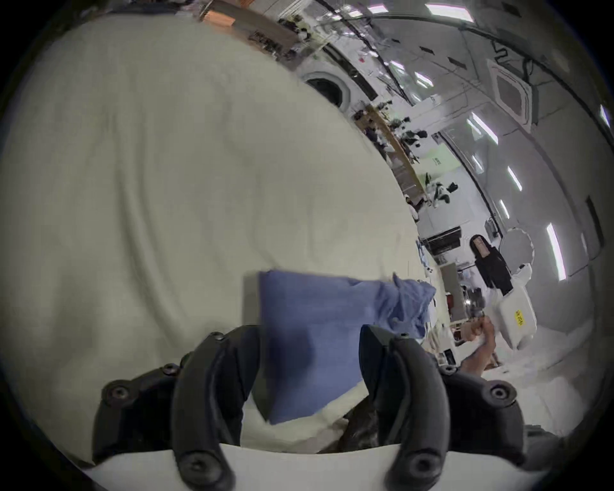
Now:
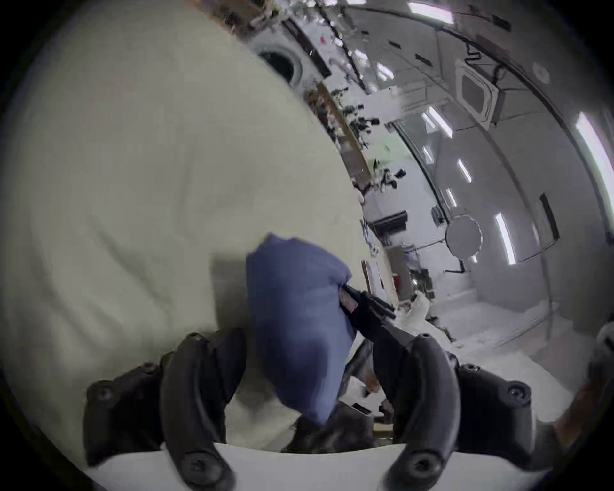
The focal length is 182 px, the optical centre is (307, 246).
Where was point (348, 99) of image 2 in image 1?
[393, 112]
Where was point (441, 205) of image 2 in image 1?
[494, 218]
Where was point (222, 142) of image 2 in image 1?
[323, 192]
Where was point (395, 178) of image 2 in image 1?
[447, 192]
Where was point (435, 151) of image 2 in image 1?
[484, 160]
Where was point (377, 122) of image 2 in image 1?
[425, 134]
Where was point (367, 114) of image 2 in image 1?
[414, 127]
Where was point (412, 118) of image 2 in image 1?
[458, 126]
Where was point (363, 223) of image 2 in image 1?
[417, 241]
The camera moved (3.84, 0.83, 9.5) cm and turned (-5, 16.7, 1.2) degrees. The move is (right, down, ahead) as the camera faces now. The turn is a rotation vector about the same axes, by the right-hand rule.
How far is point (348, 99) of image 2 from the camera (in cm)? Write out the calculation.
In image 1: (393, 112)
Lens distortion: too large to triangulate
Depth by eye ≈ 519.6 cm
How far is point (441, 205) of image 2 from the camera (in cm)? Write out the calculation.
In image 1: (494, 218)
Lens distortion: too large to triangulate
Depth by eye ≈ 473.7 cm
